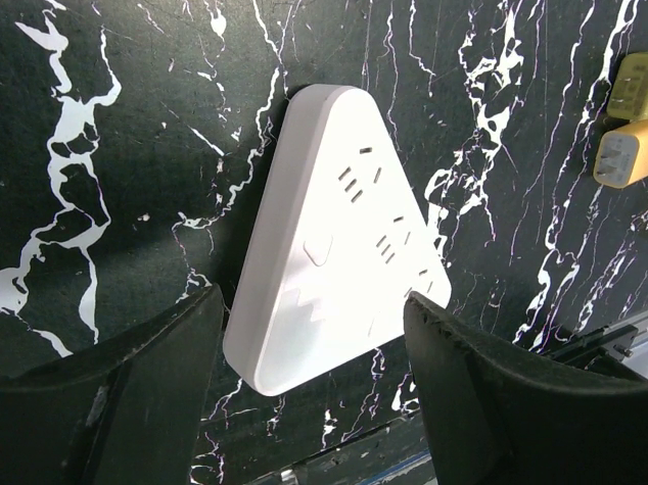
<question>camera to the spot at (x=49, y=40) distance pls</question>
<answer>12.7 cm</answer>
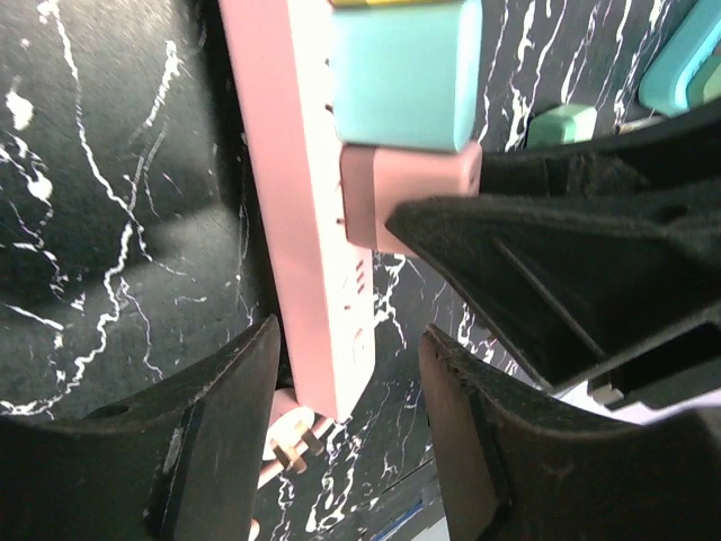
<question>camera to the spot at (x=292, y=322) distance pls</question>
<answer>19.1 cm</answer>
